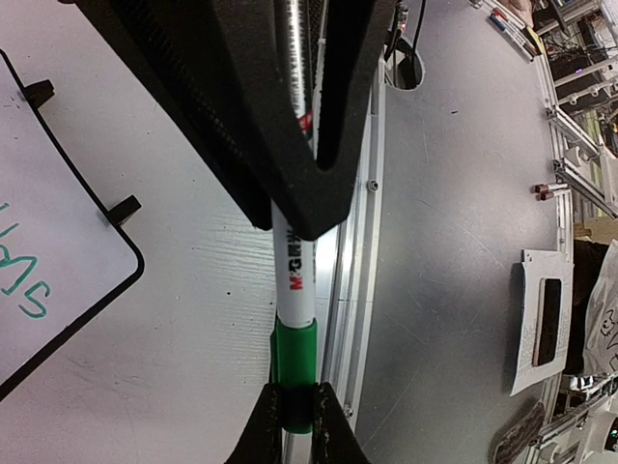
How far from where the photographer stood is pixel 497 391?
1.310 feet

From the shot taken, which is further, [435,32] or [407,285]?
[435,32]

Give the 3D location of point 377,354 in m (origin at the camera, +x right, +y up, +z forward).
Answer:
(0.083, -0.138, 0.331)

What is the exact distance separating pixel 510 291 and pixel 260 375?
379 millimetres

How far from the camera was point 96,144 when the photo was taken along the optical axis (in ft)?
0.868

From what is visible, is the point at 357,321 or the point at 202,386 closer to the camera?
the point at 202,386

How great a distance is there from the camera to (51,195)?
0.664ft

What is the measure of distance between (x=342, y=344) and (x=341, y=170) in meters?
0.282

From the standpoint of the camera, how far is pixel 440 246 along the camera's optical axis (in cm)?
37.6

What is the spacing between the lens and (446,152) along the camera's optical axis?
0.397 m

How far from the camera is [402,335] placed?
344 mm

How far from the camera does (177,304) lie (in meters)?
0.278

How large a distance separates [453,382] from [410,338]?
4.23 inches

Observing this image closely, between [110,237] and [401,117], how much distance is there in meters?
0.341

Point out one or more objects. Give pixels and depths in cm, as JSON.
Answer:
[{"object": "marker", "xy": [295, 270], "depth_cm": 7.6}, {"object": "whiteboard", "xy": [59, 251], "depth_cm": 18.6}]

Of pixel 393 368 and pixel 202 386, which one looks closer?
pixel 202 386

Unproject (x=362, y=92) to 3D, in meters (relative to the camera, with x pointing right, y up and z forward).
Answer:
(0.013, 0.029, 0.066)

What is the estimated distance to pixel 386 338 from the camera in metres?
0.337
